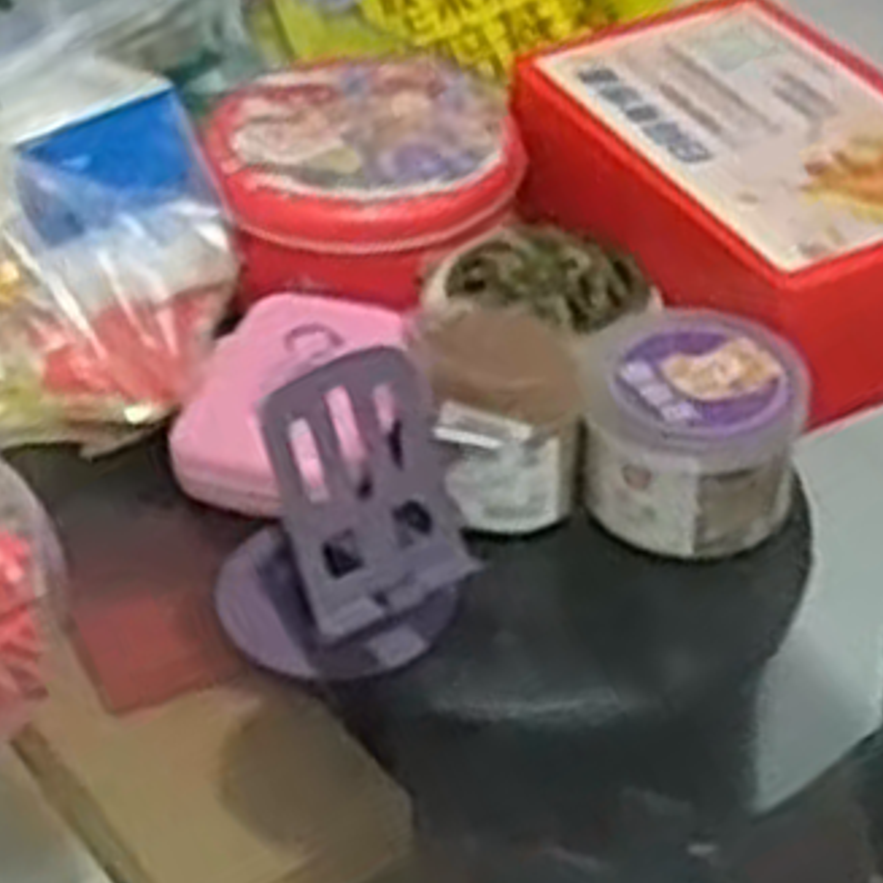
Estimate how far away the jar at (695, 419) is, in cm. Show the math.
Edge pixels: (692, 308), (692, 561)
Actual span ≈ 9.3 cm
Span in the image = 561 - 308 = 253 px
Focal length ≈ 2040 px
Depth = focal length * actual span / span in the image = 2040 * 9.3 / 253 = 75.0 cm
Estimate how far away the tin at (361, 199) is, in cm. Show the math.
Edge pixels: (205, 161), (526, 161)
Actual span ≈ 13.5 cm
Span in the image = 526 - 205 = 321 px
Depth = focal length * actual span / span in the image = 2040 * 13.5 / 321 = 85.8 cm
